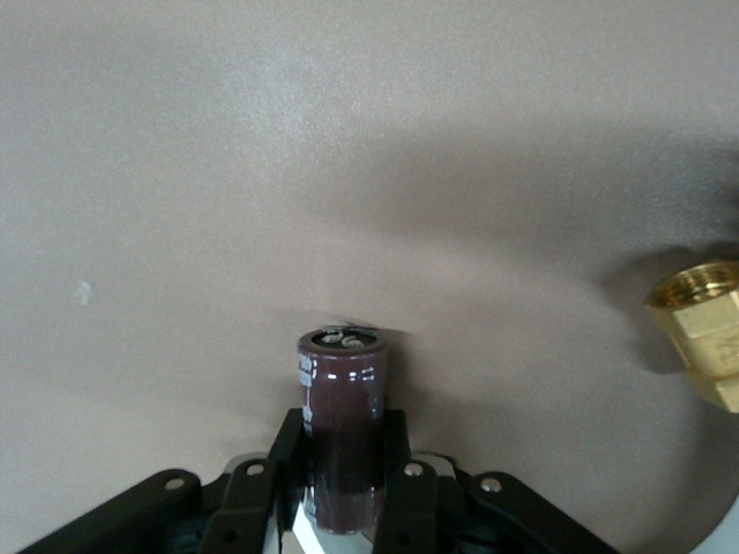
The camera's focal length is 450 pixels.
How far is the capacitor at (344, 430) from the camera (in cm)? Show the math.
Physical size ~ 2.5 cm
Endpoints: (305, 430), (382, 430)
Apparent size = 382 - 305 = 77 px
Distance from the camera = focal length * physical size / apparent size = 450 * 2.5 / 77 = 14.6 cm
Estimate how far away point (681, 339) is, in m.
0.121
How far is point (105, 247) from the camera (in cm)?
16.9
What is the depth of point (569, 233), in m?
0.136
